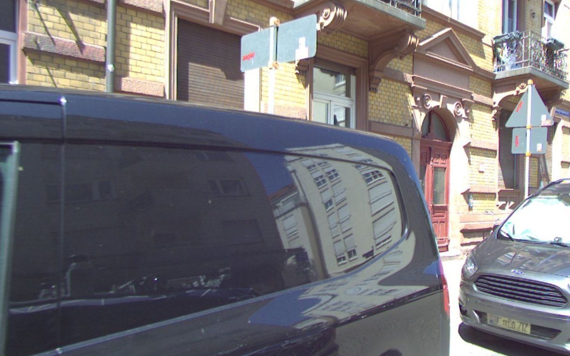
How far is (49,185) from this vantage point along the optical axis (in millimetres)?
1175

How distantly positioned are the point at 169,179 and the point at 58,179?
0.36 meters

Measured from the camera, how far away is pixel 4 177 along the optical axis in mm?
1126

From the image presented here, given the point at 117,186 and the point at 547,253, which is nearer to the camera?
the point at 117,186

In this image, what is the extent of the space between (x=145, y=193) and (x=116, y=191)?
0.08 m

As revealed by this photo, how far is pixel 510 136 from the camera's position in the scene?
26.9ft

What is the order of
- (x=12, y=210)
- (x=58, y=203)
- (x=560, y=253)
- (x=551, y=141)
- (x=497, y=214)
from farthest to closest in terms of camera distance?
(x=551, y=141) → (x=497, y=214) → (x=560, y=253) → (x=58, y=203) → (x=12, y=210)

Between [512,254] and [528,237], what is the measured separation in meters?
0.64

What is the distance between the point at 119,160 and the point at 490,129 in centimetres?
1189

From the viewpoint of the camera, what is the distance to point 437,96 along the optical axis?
33.7 feet

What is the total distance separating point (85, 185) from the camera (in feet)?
4.07

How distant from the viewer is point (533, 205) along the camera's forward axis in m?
5.05

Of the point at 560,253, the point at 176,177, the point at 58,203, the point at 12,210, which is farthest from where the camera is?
the point at 560,253

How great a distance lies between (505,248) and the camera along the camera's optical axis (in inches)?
171

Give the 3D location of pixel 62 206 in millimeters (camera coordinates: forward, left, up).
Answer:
(1206, 562, -70)

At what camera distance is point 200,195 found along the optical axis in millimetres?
1445

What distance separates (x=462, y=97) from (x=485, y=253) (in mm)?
7184

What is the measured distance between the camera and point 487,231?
16.6ft

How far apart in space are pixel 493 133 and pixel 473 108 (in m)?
1.09

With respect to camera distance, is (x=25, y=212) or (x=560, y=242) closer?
(x=25, y=212)

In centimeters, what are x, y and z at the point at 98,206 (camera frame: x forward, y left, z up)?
(124, 49, -7)

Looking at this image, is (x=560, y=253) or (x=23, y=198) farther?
(x=560, y=253)

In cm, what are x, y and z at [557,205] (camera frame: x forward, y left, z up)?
(483, -288, -28)
